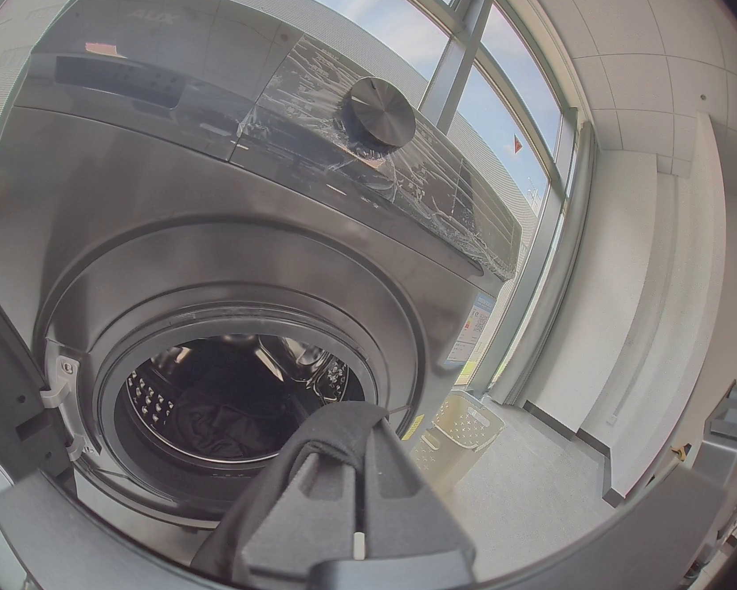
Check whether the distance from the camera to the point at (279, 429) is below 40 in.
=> yes
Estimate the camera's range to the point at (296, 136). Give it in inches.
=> approx. 5.0 in
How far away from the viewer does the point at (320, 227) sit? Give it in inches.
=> approx. 6.5 in
